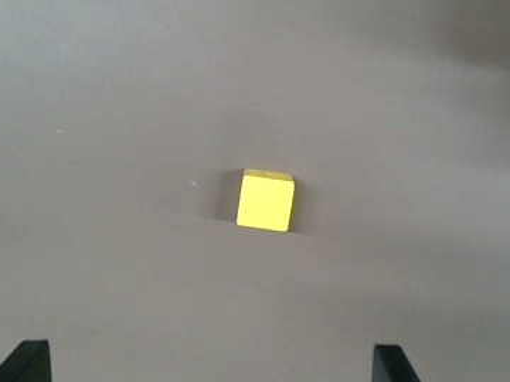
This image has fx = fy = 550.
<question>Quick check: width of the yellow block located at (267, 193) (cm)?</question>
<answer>5.0 centimeters</answer>
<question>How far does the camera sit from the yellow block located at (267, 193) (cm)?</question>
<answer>52.3 centimeters</answer>
